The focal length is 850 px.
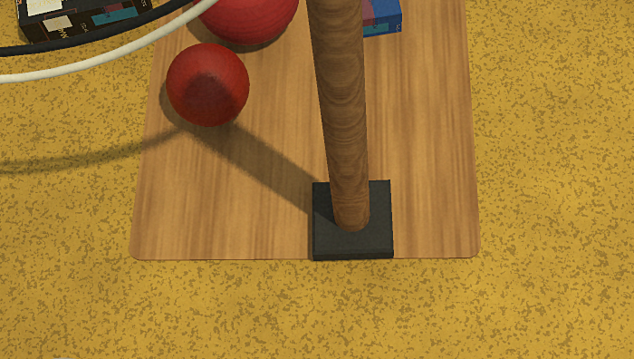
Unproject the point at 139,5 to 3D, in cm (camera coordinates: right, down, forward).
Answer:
(-13.1, -12.8, 63.2)

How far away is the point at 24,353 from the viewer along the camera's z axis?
540 mm

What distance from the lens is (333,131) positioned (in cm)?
43.0

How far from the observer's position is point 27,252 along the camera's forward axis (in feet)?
1.87

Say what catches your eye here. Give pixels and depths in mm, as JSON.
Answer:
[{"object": "ball", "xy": [207, 84], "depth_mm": 556}]

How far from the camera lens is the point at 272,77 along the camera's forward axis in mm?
617

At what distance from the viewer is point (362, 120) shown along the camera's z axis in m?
0.43

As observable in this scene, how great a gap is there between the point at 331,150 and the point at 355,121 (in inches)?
1.35

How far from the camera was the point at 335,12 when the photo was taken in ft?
1.12

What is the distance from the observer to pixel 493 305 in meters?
0.53

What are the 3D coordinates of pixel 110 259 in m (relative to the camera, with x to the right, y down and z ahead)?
(-0.136, 0.053, 0.564)

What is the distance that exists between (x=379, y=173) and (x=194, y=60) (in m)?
0.14

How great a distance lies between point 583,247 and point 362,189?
0.16 meters

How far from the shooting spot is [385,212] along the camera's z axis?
1.793 ft

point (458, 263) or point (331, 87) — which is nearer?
point (331, 87)

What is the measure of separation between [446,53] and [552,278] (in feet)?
0.60
